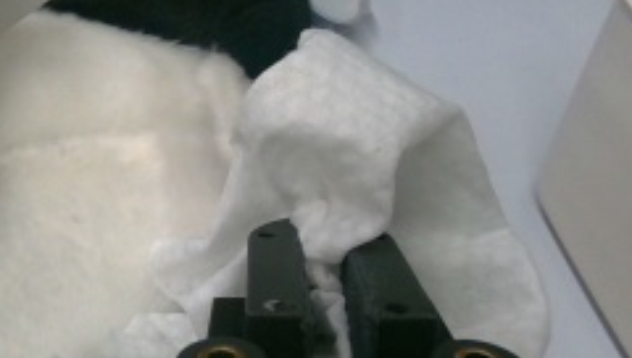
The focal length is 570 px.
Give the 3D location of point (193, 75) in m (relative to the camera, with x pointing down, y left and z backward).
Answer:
(-0.026, 0.031, -0.145)

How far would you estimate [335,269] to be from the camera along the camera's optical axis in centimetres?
10.5

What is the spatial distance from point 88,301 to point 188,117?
0.05 metres

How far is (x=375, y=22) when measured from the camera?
1.678 feet

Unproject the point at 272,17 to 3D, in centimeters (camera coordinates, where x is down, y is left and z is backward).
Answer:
(-4.2, 1.2, -15.4)

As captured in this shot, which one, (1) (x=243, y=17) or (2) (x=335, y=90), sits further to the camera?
(1) (x=243, y=17)

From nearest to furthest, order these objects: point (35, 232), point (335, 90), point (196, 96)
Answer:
1. point (335, 90)
2. point (35, 232)
3. point (196, 96)

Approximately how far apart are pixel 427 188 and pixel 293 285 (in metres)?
0.04

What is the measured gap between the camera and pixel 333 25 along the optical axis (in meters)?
0.50

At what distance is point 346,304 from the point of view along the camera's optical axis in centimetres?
9.5

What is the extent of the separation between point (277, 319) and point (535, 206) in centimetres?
34.2

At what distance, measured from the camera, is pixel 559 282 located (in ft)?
1.14

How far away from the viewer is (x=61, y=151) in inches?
5.39

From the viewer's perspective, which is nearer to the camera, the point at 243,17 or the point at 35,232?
the point at 35,232

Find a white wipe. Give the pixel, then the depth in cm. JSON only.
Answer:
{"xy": [359, 156], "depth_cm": 9.7}

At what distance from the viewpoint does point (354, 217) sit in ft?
0.34

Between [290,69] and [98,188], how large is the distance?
5.7 centimetres

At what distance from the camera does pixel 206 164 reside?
0.14m
